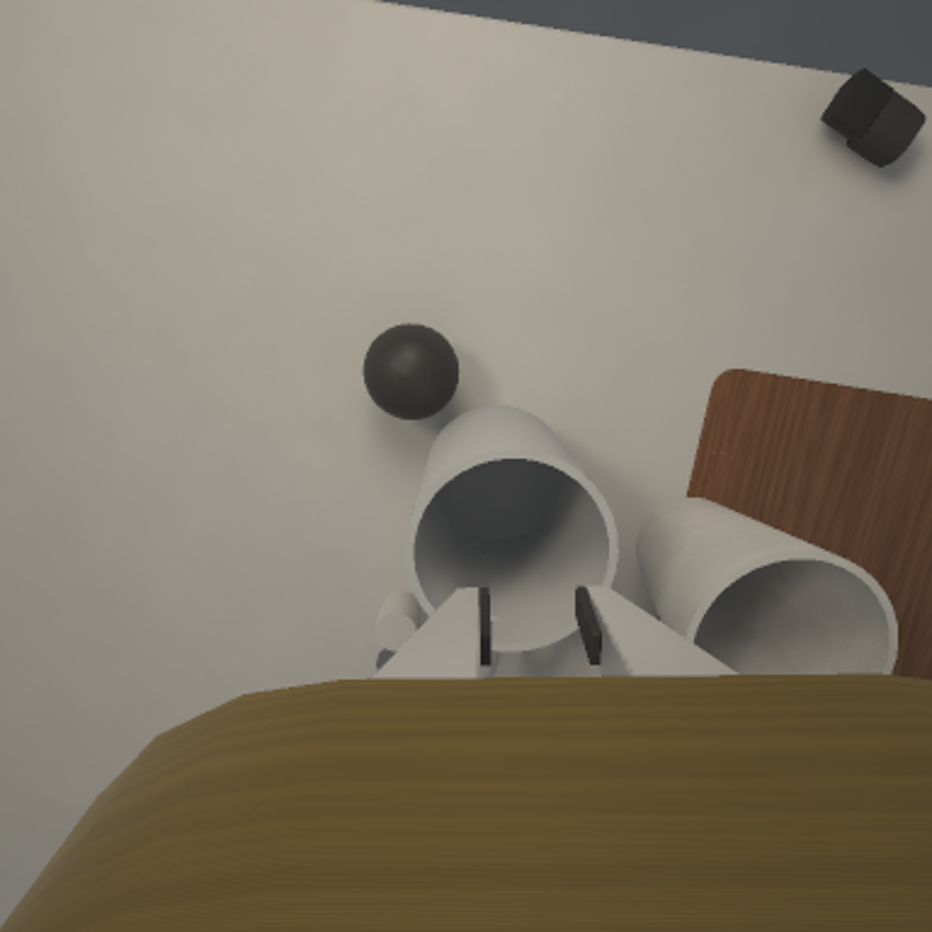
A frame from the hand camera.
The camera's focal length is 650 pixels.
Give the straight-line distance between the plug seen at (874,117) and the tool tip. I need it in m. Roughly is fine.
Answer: 0.28 m
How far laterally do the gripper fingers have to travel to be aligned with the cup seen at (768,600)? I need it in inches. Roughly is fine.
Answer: right by 5 in
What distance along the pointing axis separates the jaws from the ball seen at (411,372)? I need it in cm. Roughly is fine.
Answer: 16 cm
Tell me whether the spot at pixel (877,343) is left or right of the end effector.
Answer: right
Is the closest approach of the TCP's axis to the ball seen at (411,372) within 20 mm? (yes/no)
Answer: no
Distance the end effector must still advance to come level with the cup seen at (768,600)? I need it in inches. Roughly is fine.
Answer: 6 in
